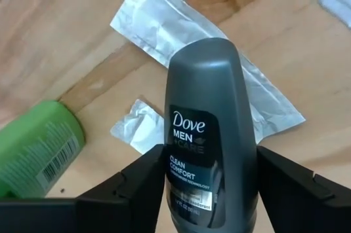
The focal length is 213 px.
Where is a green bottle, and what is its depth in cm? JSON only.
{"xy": [27, 154], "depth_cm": 9.2}
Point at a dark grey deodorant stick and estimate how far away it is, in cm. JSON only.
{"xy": [208, 124], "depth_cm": 7.9}
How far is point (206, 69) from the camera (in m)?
0.07
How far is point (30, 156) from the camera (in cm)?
9.3
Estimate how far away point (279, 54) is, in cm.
8.3
